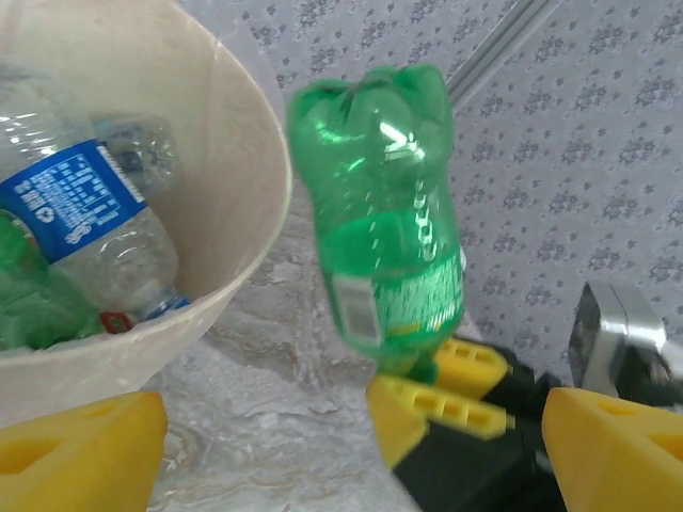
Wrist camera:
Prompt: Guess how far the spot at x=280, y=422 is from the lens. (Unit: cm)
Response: 47.1 cm

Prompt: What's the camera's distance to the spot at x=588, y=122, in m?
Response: 0.676 m

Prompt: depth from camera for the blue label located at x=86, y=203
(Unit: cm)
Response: 19.5 cm

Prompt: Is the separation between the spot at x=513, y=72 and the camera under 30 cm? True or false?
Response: False

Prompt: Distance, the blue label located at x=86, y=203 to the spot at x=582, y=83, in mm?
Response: 746 mm

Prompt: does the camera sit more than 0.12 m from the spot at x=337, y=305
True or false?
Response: True

